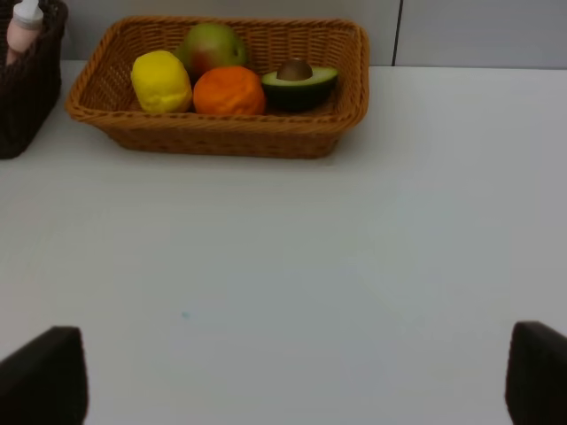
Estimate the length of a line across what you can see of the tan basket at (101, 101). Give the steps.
Real span ≈ 29.4 cm
Edges: (75, 84), (368, 89)
Apparent span = sqrt((368 - 75)^2 + (89 - 84)^2) = 293 px
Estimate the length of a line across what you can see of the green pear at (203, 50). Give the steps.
Real span ≈ 7.0 cm
Edges: (179, 59), (240, 38)
Apparent span = sqrt((240 - 179)^2 + (59 - 38)^2) = 65 px
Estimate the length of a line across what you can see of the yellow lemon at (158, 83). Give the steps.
Real span ≈ 5.7 cm
Edges: (134, 89), (188, 77)
Apparent span = sqrt((188 - 134)^2 + (89 - 77)^2) = 55 px
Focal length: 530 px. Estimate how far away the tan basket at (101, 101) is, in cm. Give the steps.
Distance from the camera = focal length * real span / apparent span = 530 * 29.4 / 293 = 53.2 cm
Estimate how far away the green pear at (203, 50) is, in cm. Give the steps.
Distance from the camera = focal length * real span / apparent span = 530 * 7.0 / 65 = 57.1 cm
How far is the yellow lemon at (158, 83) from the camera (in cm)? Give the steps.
Distance from the camera = focal length * real span / apparent span = 530 * 5.7 / 55 = 54.9 cm
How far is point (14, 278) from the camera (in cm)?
47.2
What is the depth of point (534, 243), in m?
0.475
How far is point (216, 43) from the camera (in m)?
0.568
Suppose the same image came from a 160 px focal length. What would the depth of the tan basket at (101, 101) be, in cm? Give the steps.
Distance from the camera = focal length * real span / apparent span = 160 * 29.4 / 293 = 16.1 cm
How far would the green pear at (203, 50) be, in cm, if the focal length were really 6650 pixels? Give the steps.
Distance from the camera = focal length * real span / apparent span = 6650 * 7.0 / 65 = 716.2 cm
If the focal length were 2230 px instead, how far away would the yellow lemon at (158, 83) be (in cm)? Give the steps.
Distance from the camera = focal length * real span / apparent span = 2230 * 5.7 / 55 = 231.1 cm
